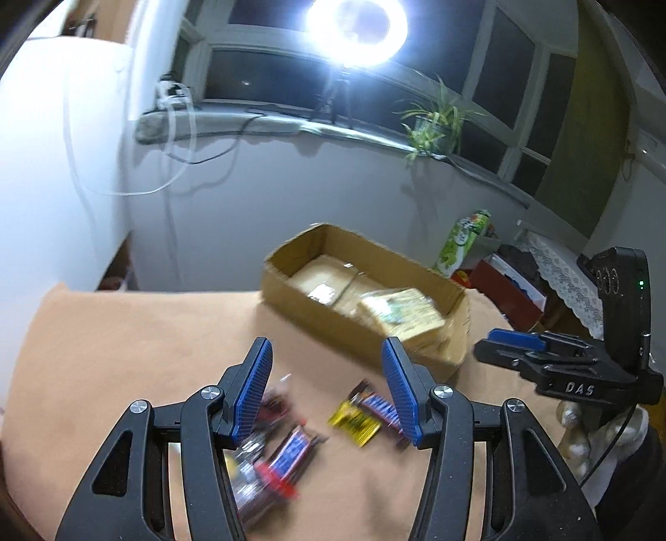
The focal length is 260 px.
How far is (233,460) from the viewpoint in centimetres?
15.8

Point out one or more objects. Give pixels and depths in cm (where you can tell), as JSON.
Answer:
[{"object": "green carton", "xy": [464, 246], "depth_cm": 85.8}, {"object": "yellow wrapper", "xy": [354, 420], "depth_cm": 21.7}, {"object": "ring light", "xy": [356, 29]}, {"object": "brown cardboard box", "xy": [331, 313], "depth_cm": 26.6}]

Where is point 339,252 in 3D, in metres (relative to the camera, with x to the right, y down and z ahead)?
(0.018, -0.040, 0.428)

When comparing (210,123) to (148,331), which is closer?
(148,331)

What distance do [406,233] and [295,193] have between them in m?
0.420

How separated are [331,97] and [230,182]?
1.238ft

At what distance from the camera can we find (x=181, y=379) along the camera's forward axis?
213 millimetres

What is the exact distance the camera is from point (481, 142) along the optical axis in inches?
58.06

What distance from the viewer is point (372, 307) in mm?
312

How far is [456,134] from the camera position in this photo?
0.611 meters

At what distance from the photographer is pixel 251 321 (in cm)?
29.8

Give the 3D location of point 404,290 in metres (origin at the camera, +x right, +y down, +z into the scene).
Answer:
(0.110, 0.019, 0.357)

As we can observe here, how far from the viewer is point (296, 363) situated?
270mm

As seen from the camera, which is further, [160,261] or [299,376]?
[160,261]

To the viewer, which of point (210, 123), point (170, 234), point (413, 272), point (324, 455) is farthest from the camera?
point (170, 234)

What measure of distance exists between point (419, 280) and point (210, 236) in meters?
0.572

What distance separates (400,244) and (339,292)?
581 mm

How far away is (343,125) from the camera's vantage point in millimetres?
628
